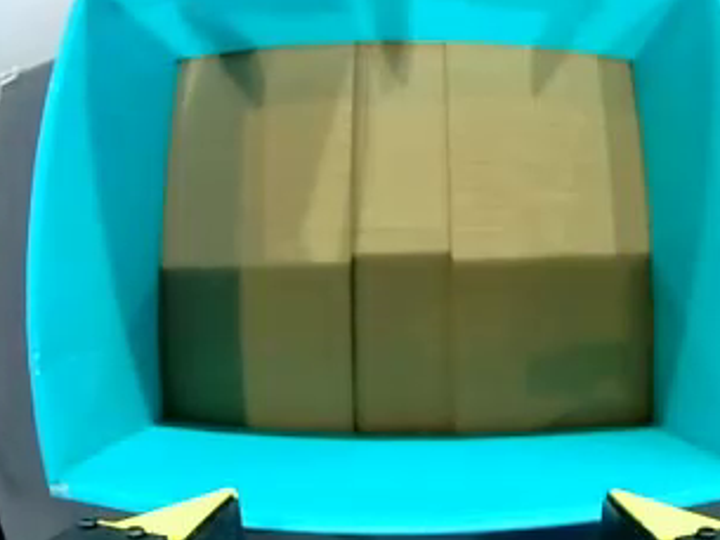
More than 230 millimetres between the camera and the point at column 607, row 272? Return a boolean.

true

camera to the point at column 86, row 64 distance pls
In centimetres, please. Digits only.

25.1

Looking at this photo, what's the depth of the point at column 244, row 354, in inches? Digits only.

13.3

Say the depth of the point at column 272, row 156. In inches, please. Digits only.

13.6

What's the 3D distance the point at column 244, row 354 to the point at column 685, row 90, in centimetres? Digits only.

33.9

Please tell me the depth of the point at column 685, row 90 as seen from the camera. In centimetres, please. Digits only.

24.6

